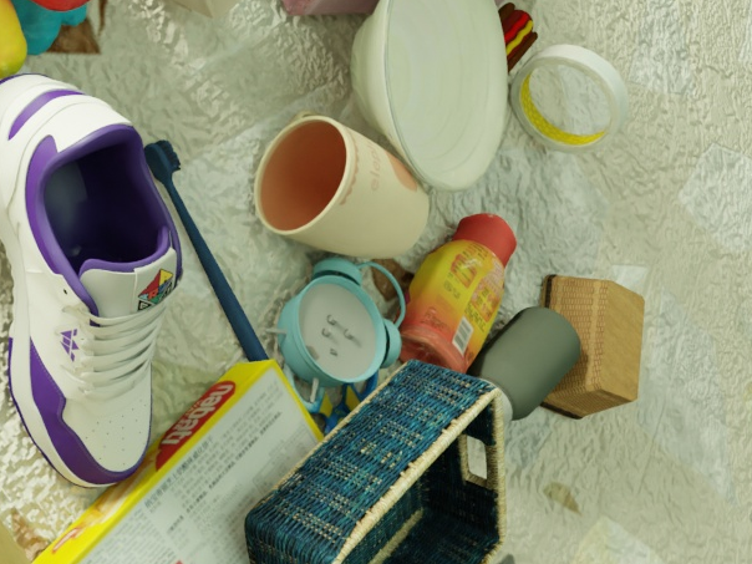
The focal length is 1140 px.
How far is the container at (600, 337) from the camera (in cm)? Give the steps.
Edges: (584, 277), (584, 417)
Physical size across the view ~ 11.4 cm
Size in pixels = 417 - 277 = 140 px
Depth = focal length * physical size / size in pixels = 1140 * 11.4 / 140 = 92.8 cm
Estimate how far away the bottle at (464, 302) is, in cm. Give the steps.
Edges: (478, 213), (438, 366)
Physical size across the view ~ 11.8 cm
Size in pixels = sqrt((478 - 438)**2 + (366 - 213)**2) = 158 px
Depth = focal length * physical size / size in pixels = 1140 * 11.8 / 158 = 85.1 cm
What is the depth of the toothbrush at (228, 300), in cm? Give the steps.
Edges: (154, 143), (263, 360)
Physical size across the view ~ 15.9 cm
Size in pixels = sqrt((263 - 154)**2 + (360 - 143)**2) = 243 px
Depth = focal length * physical size / size in pixels = 1140 * 15.9 / 243 = 74.6 cm
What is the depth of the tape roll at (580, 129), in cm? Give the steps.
Edges: (509, 96), (627, 96)
Physical size across the view ~ 9.5 cm
Size in pixels = 627 - 509 = 118 px
Depth = focal length * physical size / size in pixels = 1140 * 9.5 / 118 = 91.8 cm
